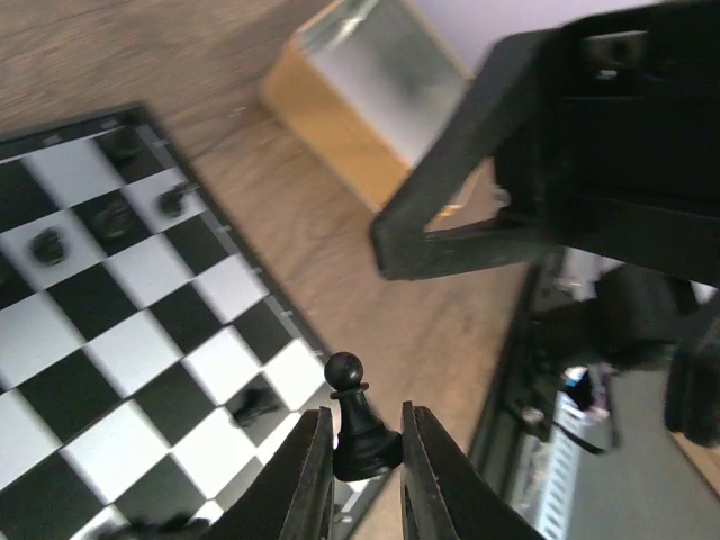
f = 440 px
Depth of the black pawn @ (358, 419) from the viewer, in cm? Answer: The camera is 9.4 cm from the black pawn @ (358, 419).
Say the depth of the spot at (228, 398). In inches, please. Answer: 9.4 in, roughly.
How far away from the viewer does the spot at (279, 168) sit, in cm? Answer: 33.5 cm or so.
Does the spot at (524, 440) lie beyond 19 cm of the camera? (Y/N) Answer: Y.
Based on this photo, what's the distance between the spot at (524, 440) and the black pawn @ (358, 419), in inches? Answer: Somewhere around 13.9 in.
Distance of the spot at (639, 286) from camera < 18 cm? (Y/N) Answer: N.
